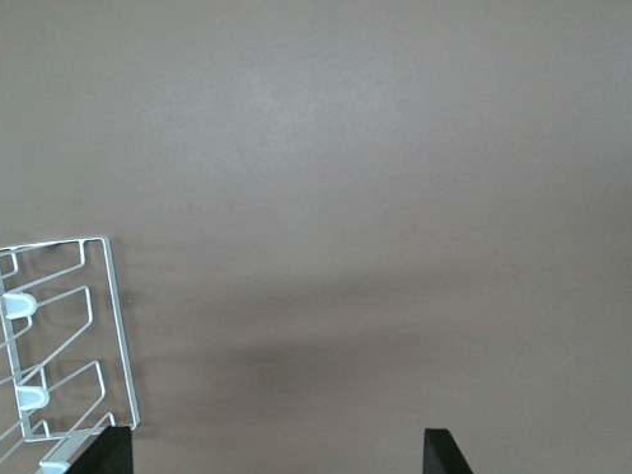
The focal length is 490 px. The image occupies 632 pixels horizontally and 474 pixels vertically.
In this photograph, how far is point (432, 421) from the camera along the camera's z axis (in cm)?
56.8

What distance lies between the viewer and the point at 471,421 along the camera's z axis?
56.9 centimetres

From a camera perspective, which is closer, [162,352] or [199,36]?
[199,36]

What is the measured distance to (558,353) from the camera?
560mm

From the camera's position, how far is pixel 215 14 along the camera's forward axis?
0.51 meters

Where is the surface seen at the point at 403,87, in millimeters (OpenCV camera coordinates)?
(92, -158, 523)

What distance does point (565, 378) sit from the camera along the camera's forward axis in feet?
1.85

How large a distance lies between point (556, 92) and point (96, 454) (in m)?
0.55

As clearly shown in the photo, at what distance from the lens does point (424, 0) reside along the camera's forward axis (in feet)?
1.68

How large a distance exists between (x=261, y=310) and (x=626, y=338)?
16.43 inches

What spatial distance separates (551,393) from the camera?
56.6cm

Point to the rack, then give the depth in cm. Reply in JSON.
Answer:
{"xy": [66, 332], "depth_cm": 55.1}

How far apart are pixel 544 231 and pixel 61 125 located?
21.11 inches

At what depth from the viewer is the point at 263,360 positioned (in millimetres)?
557

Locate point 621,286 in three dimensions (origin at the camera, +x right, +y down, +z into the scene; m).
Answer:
(0.343, 0.056, 0.552)

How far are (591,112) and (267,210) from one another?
363 mm

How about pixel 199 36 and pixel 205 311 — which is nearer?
pixel 199 36
